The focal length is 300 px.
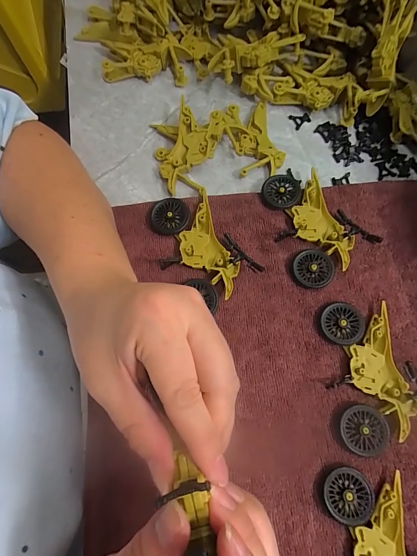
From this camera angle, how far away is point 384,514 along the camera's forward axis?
22.2 cm

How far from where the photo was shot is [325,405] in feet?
0.822

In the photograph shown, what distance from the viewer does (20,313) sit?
0.228 meters

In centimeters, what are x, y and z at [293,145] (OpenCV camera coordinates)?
(9.4, -14.7, 33.4)

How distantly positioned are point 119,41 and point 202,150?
174 millimetres

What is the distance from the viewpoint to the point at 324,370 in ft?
0.850

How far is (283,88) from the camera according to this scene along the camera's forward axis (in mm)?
331

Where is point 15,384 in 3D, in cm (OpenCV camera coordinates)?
(-13.2, 7.2, 20.5)

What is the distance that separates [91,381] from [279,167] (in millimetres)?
278

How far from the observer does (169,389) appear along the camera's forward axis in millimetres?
128

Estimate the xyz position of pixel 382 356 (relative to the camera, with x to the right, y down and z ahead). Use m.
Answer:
(0.148, 0.066, 0.256)

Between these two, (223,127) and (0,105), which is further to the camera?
(223,127)

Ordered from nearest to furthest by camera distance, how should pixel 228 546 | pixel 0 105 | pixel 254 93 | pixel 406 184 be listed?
pixel 228 546 < pixel 0 105 < pixel 406 184 < pixel 254 93

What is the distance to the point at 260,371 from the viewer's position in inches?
10.21

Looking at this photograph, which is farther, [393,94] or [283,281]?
[393,94]

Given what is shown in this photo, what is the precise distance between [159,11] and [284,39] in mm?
150

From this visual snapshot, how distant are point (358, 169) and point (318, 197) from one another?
70mm

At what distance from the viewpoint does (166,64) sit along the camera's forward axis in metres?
0.361

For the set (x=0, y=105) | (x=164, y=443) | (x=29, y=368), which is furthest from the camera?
(x=0, y=105)

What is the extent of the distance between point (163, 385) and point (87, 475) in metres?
0.171

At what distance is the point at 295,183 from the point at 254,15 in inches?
8.42

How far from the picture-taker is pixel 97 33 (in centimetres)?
37.0

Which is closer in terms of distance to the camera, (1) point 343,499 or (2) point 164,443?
(2) point 164,443
